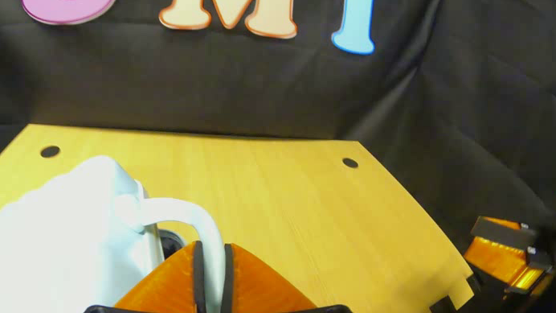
closer: the spot at pixel (44, 154) or the spot at pixel (390, 187) = The spot at pixel (44, 154).
the spot at pixel (315, 127) observed depth = 33.5 inches.
distance from camera to the spot at pixel (416, 16) = 28.2 inches.
